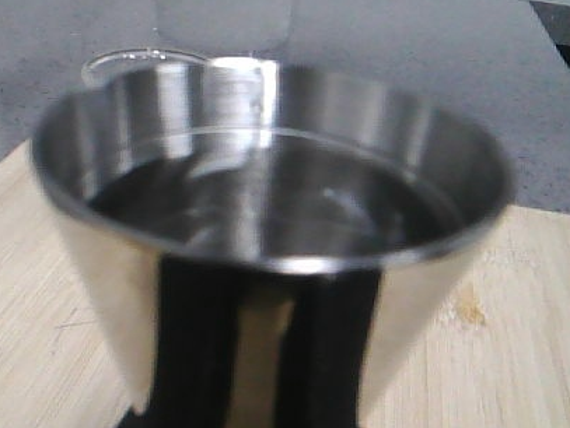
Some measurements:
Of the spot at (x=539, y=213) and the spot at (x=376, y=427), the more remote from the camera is the spot at (x=539, y=213).
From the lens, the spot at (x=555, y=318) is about 24.3 centimeters away.
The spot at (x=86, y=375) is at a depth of 19.5 centimeters.
